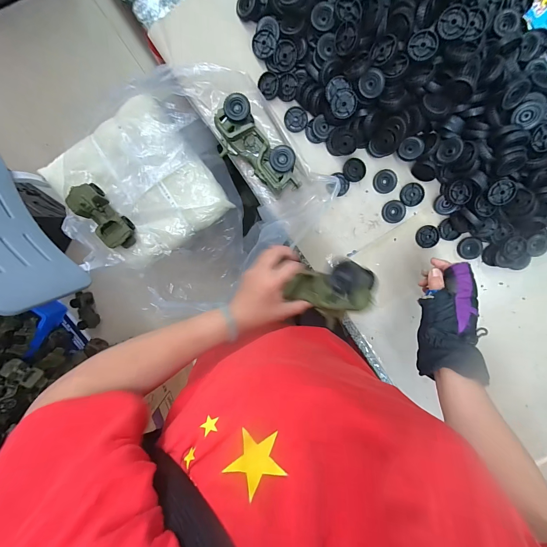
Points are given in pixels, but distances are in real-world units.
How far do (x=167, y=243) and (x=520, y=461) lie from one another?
32.57 inches

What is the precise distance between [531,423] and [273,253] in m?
0.719

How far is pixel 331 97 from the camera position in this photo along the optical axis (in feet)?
1.586

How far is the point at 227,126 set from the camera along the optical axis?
484 millimetres

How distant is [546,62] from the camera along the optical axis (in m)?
0.482

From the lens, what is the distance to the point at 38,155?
1467mm

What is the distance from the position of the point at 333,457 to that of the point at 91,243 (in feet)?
2.638

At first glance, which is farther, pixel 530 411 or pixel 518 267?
pixel 530 411

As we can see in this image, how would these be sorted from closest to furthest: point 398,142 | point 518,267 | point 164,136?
point 398,142
point 518,267
point 164,136

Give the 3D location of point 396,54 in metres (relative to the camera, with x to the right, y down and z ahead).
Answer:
(0.200, -0.357, 0.445)

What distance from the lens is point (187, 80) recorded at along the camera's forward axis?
0.508 metres

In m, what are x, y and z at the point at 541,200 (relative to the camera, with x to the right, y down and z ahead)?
(0.463, -0.127, 0.473)

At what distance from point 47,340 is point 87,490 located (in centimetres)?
160.4

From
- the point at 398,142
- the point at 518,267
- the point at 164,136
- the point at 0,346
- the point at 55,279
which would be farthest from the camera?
the point at 0,346

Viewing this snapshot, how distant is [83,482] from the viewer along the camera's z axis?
163 mm

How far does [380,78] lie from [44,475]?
0.612 m

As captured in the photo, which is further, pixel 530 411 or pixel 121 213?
pixel 121 213

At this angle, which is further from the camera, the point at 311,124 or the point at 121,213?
the point at 121,213

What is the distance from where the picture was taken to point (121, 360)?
1.073ft

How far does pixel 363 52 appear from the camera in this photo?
452mm

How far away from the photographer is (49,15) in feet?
4.063

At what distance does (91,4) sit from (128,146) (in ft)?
3.700

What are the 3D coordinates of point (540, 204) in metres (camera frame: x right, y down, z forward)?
(0.465, -0.120, 0.476)
